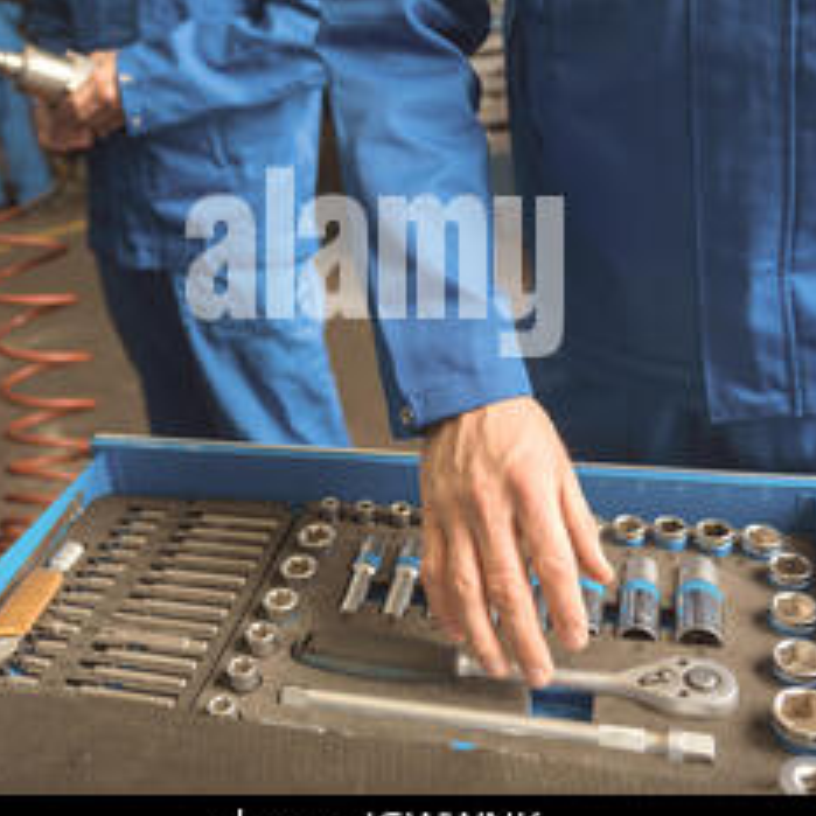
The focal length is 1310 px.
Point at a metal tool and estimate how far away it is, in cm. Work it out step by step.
Pixel: (506, 723)
Edge pixels: (281, 695), (712, 751)
Size in the image = sqrt((712 - 281)^2 + (751 - 695)^2) = 435 px
Actual size ≈ 23.1 cm
Distance = focal length * actual size / size in the image = 1310 * 23.1 / 435 = 69.6 cm
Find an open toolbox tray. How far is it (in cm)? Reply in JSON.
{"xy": [267, 530], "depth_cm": 90.0}
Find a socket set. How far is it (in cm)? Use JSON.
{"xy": [383, 660], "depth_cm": 77.0}
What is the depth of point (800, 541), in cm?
85.2
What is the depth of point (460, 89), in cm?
90.8
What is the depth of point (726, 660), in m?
0.759
